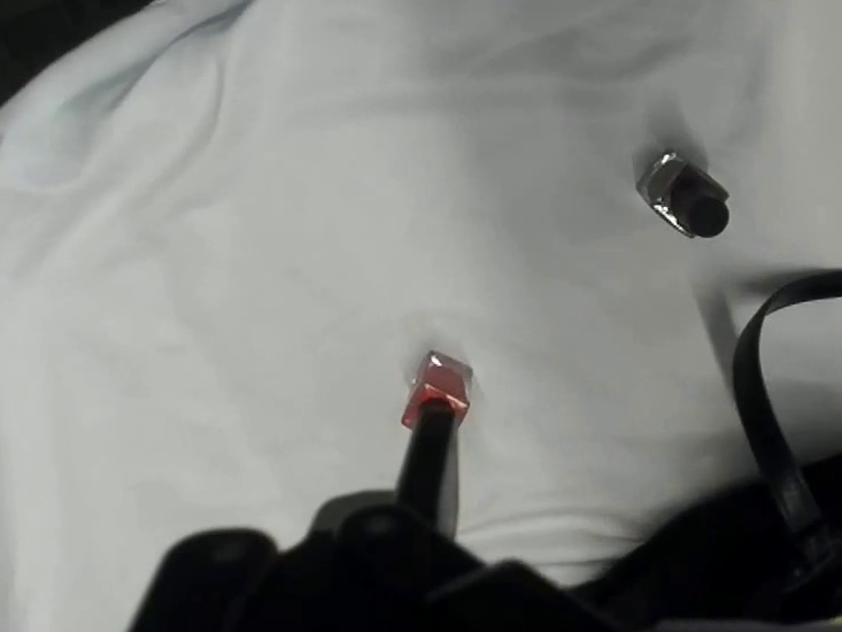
- To guide a person at the camera from the red nail polish bottle at <440, 386> to the dark bottle at <677, 189>, do I say go right or left?
[1] left
[2] right
- 2
- Turn the image a quarter turn counterclockwise. Which of the dark bottle at <677, 189> or the red nail polish bottle at <440, 386> would then be further left?
[1] the dark bottle
[2] the red nail polish bottle
- 1
- Sweeping across the picture rightward, which of the dark bottle at <677, 189> or the red nail polish bottle at <440, 386> gets touched first?
[1] the dark bottle
[2] the red nail polish bottle
- 2
- If your eyes travel down the frame, which of the dark bottle at <677, 189> or the red nail polish bottle at <440, 386> is the final one they meet?
[1] the red nail polish bottle
[2] the dark bottle
- 1
